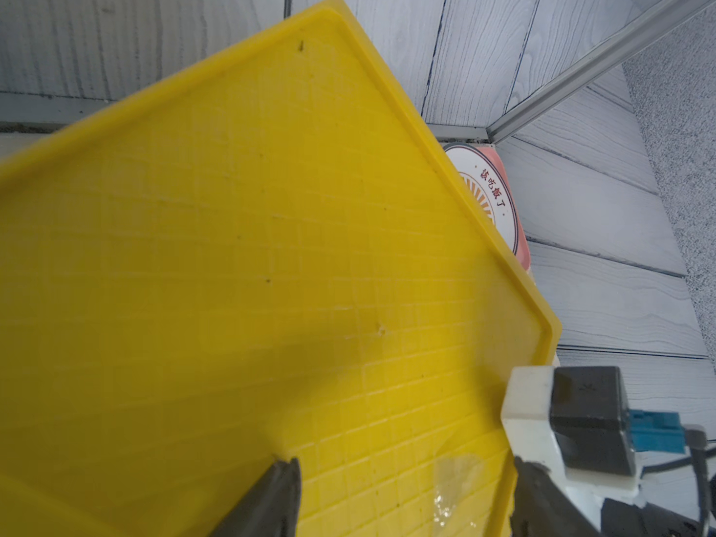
Tell me the distance from the viewpoint to pixel (x=192, y=271).
Options: 0.155 m | 0.248 m | 0.060 m | 0.096 m
Answer: 0.096 m
Estimate the distance from the camera to pixel (x=131, y=464).
Options: 0.053 m | 0.081 m
Answer: 0.081 m
Estimate how far from the lens pixel (x=25, y=372) is.
Options: 0.023 m | 0.076 m | 0.042 m | 0.012 m
Answer: 0.076 m
does pixel (x=44, y=395) sit closer to the lens than pixel (x=300, y=109) does
Options: Yes | No
Answer: Yes
